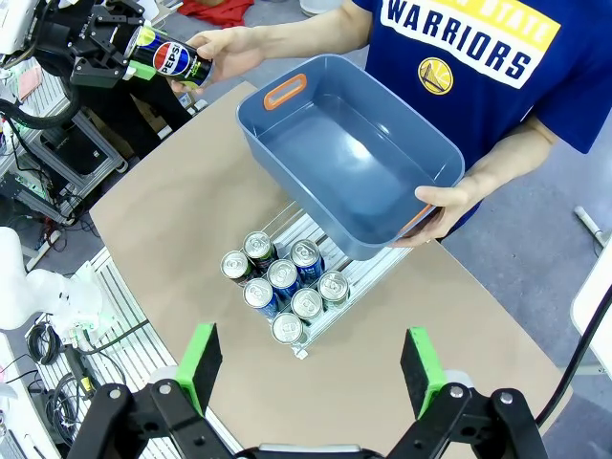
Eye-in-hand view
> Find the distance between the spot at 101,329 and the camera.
Around 0.855 meters.
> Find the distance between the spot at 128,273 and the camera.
Around 0.771 meters.
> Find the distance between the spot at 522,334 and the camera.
Around 0.623 meters.
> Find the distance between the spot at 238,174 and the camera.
Around 0.824 meters.
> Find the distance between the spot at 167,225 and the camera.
Around 0.802 meters.
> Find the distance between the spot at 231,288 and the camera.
Around 0.730 meters.
